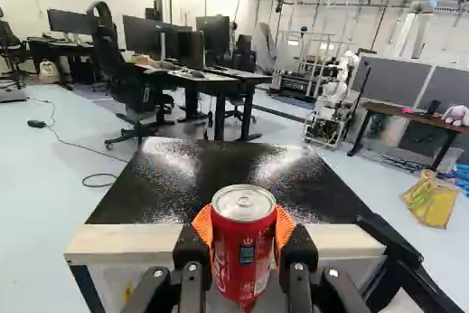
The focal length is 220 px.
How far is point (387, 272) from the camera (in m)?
0.332
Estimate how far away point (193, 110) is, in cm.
341.0
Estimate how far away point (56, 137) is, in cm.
225.8
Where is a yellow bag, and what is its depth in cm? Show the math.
Pixel: (429, 199)
Edges: (417, 219), (442, 186)
Apparent span = sqrt((442 - 417)^2 + (219 - 186)^2) = 41 px
Real span: about 32.6 cm
Depth = focal length * real span / apparent span = 220 * 32.6 / 41 = 174.9 cm
